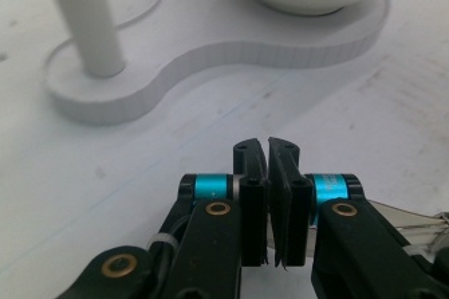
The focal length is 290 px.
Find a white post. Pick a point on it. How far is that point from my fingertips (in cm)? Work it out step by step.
Where the fingertips would meet: pixel (262, 180), depth ~ 11.4 cm
White post: pixel (87, 18), depth ~ 12.0 cm
Ahead = object depth - fingertip depth = 12.0 - 11.4 = 0.6 cm
Right of the fingertips ~ -7.2 cm
Down from the fingertips ~ -6.7 cm
Straight-line distance = sqrt(ahead**2 + right**2 + down**2) = sqrt(0.6**2 + (-7.2)**2 + (-6.7)**2) = 9.9 cm
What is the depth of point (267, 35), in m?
0.172
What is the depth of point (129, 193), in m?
0.124
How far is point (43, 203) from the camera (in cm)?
11.8
